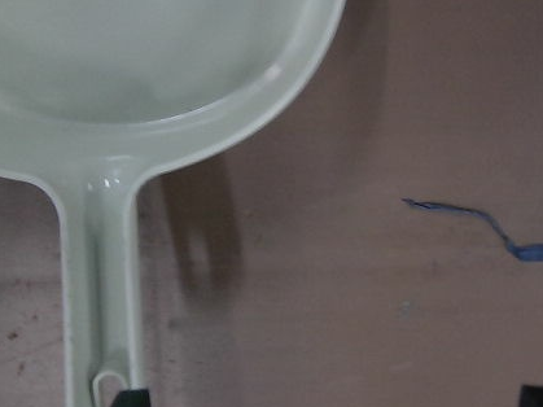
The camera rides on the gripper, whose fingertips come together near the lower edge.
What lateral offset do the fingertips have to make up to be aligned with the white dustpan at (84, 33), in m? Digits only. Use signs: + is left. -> 0.110
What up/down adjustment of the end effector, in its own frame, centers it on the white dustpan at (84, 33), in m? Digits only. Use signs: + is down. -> -0.116
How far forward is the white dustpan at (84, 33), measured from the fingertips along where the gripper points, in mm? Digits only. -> 144
